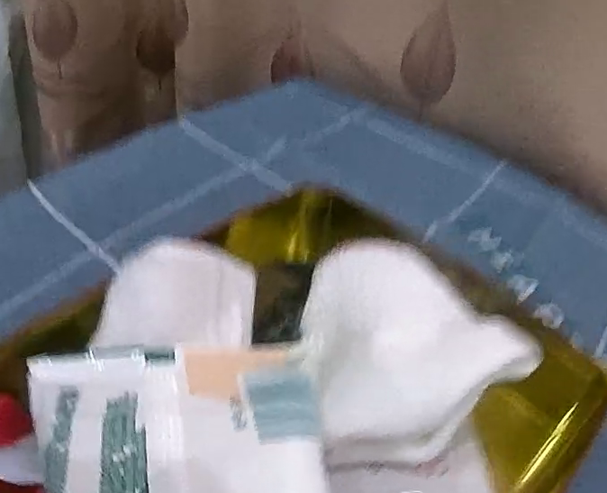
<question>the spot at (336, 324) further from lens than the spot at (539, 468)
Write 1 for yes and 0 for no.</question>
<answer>0</answer>
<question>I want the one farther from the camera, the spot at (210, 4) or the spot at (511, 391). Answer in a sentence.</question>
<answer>The spot at (210, 4) is the farther one.</answer>
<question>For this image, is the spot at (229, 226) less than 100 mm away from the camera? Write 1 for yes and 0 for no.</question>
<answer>0</answer>
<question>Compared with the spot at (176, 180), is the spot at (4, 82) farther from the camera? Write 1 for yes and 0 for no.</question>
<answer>1</answer>
